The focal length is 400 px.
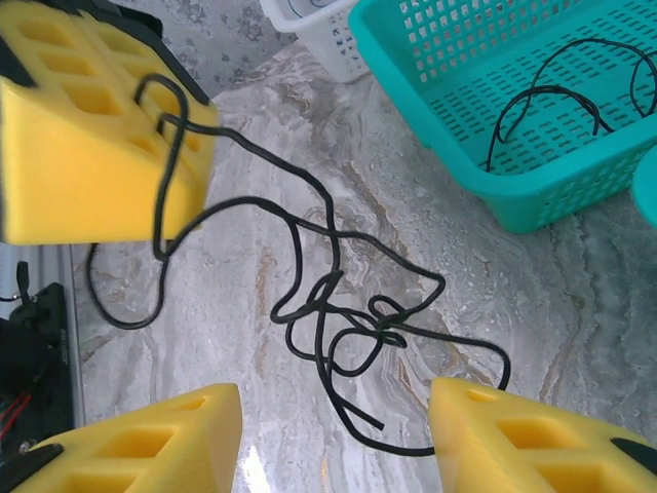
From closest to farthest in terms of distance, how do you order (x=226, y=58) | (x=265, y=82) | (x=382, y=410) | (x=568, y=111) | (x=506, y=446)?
(x=506, y=446) < (x=382, y=410) < (x=568, y=111) < (x=265, y=82) < (x=226, y=58)

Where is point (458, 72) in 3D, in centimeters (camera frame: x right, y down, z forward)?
(13.0, -17.6, 40.2)

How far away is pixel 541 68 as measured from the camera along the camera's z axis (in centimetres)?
36.2

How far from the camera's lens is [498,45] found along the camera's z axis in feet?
1.293

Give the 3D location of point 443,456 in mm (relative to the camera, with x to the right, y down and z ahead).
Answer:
(24, 44, 84)

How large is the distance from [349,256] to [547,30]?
30.0 centimetres

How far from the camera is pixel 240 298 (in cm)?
36.4

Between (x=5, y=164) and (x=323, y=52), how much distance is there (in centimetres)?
38.9

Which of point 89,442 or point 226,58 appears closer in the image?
point 89,442

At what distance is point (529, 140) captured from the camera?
1.101ft

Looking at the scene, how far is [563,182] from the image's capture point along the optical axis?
19.6 cm

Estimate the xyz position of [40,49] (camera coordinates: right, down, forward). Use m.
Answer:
(-0.062, -0.042, 0.086)

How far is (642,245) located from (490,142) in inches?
5.60

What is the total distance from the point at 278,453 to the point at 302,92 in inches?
15.83

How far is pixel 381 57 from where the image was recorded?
298 mm

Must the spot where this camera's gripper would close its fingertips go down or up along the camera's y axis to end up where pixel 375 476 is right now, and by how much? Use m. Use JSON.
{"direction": "down", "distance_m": 0.109}

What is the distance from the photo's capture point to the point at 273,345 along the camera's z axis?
1.071 ft

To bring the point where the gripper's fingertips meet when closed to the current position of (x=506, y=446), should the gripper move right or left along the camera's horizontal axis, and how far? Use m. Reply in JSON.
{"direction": "right", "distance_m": 0.026}

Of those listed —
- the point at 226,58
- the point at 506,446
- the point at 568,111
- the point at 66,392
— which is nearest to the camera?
the point at 506,446

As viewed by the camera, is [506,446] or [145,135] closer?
[506,446]

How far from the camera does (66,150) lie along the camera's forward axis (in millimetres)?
78

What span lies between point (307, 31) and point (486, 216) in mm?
240

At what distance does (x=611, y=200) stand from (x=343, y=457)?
261mm

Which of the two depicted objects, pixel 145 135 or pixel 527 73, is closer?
pixel 145 135

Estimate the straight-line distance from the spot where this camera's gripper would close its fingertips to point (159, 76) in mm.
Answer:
91

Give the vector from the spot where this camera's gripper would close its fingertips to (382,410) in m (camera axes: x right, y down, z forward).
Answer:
(0.034, 0.075, 0.176)

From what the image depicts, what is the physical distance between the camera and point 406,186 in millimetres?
363
